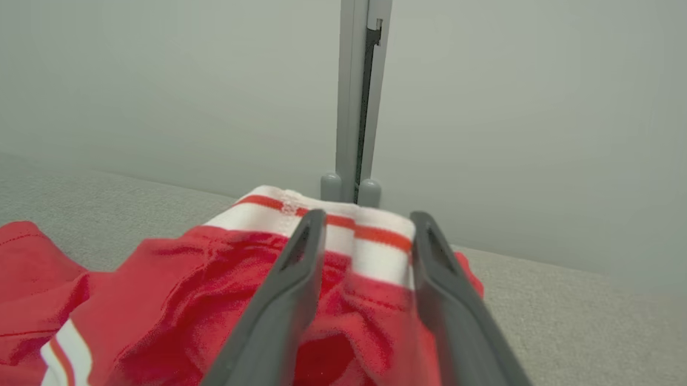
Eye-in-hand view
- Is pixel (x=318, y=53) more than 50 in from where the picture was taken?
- No.
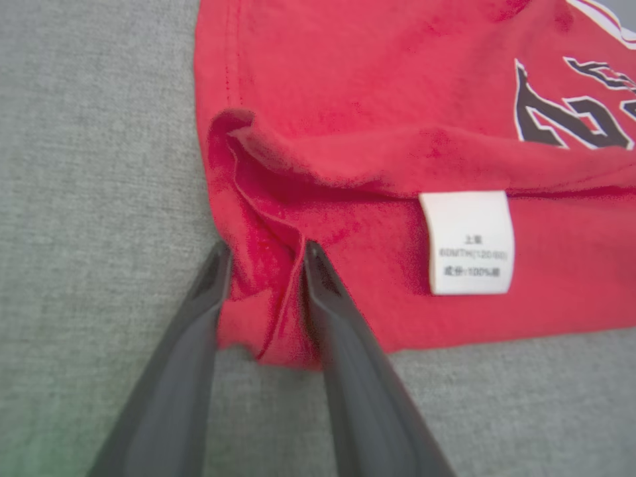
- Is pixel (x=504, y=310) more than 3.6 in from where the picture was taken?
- Yes.
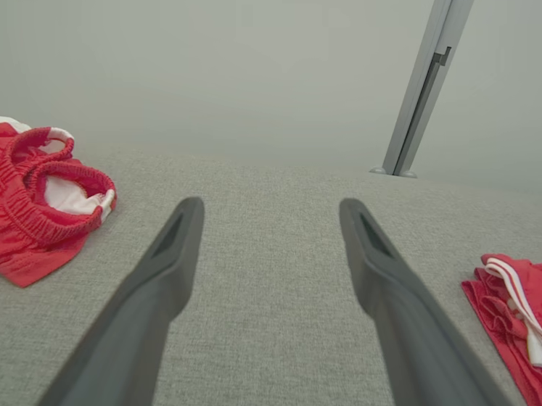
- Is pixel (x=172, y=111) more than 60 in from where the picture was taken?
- No.
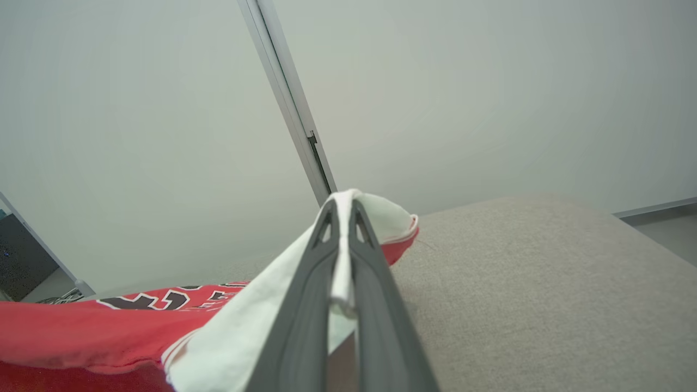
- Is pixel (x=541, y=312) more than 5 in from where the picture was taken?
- Yes.
